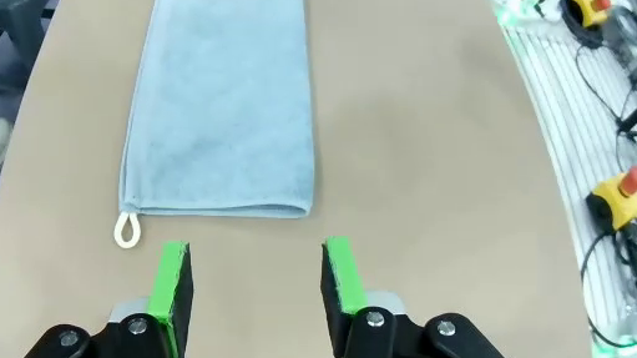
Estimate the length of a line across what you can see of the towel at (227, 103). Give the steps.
Real span ≈ 17.9 cm
Endpoints: (132, 100), (310, 106)
Span in pixels = √((310 - 132)² + (106 - 100)²) = 178 px
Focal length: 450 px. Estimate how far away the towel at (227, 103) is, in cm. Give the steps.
Depth = focal length · real span / span in pixels = 450 · 17.9 / 178 = 45.3 cm
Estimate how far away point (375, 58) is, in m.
0.507
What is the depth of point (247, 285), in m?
0.359
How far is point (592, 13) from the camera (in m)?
0.801
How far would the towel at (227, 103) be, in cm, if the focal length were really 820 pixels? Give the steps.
Depth = focal length · real span / span in pixels = 820 · 17.9 / 178 = 82.5 cm
